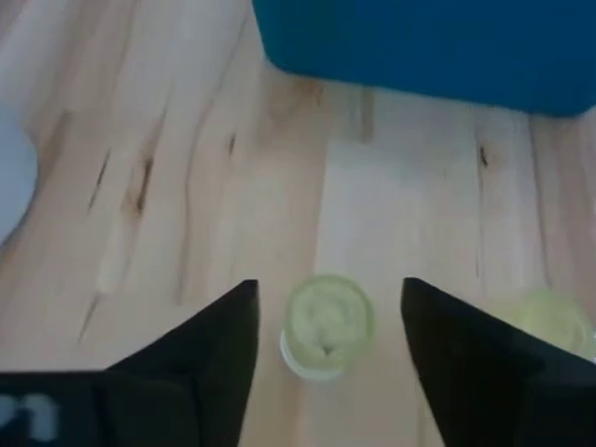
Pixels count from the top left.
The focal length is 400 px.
How far from the camera would you say the spot at (421, 164) is, in cm? Number only. -> 18.7
Any idea how far the spot at (283, 278) is from the spot at (421, 164), in cm? Number only. -> 8.3
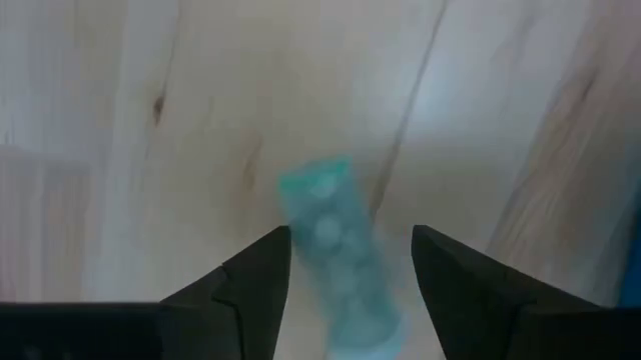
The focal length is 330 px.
How far from the camera would you say the spot at (152, 119) is, in cm? Number only. -> 10.0
Any idea how far the spot at (102, 168) is from the teal bottle at (336, 253), in cm? Number only. -> 8.2
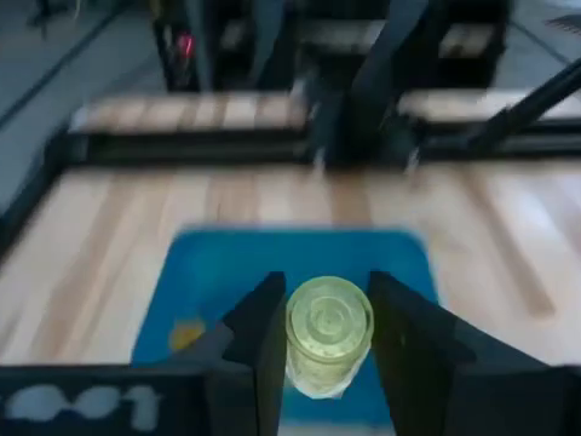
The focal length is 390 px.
How far from the camera would you say the yellow pill bottle at (329, 333) is, in cm? Number only. -> 9.4
Any idea how far the spot at (166, 149) is from the yellow pill bottle at (329, 333), in cm? Number only. -> 42.6
